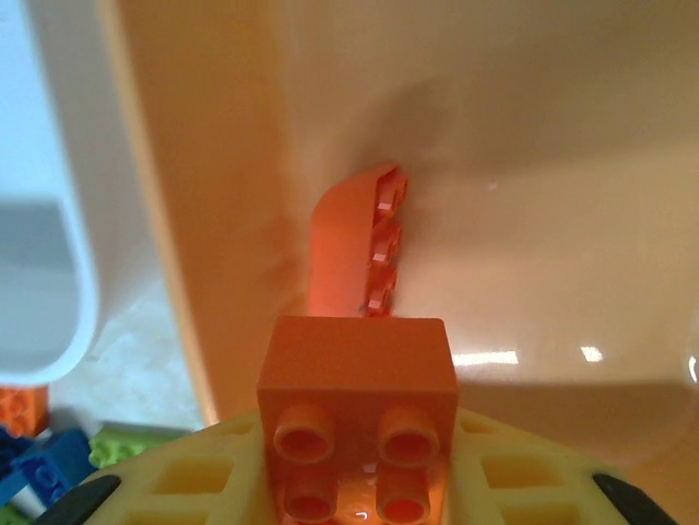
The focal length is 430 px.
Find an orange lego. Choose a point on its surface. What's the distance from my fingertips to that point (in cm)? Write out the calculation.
Where the fingertips would meet: pixel (352, 429), depth ≈ 9.3 cm
Orange lego: pixel (357, 394), depth ≈ 6.6 cm
Forward = object depth - fingertip depth = 6.6 - 9.3 = -2.7 cm
Right of the fingertips ≈ 0.1 cm
Down from the fingertips ≈ -1.6 cm
Total distance = √(forward² + right² + down²) = √((-2.7)² + 0.1² + (-1.6)²) = 3.1 cm
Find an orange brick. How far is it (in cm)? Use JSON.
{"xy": [23, 405], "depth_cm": 23.6}
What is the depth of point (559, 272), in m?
0.144
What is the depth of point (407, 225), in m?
0.151
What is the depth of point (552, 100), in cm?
12.7
